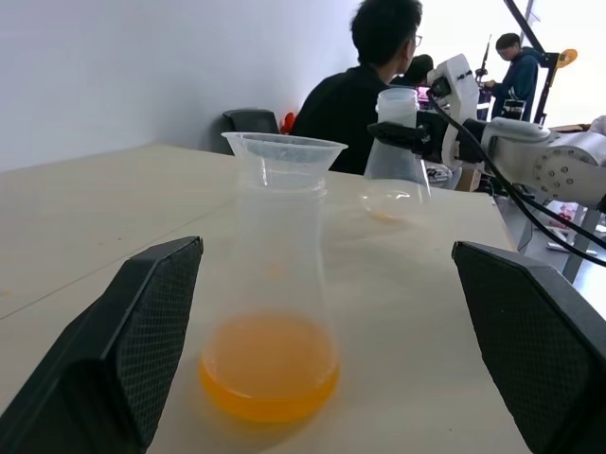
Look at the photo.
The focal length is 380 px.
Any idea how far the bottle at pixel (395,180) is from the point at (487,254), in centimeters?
Going straight from the bottle at pixel (395,180) to the point at (487,254) covers 40.3 centimeters.
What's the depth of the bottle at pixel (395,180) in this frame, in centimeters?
The bottle at pixel (395,180) is at a depth of 47.7 centimeters.
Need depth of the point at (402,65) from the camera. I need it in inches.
From where the picture was taken, the point at (402,65) is about 38.8 inches away.
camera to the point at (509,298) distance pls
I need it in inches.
Along the camera's viewing axis, the point at (509,298) is 2.9 inches out.
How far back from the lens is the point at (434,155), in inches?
The point at (434,155) sits 16.5 inches from the camera.
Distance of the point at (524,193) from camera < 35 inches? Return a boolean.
true
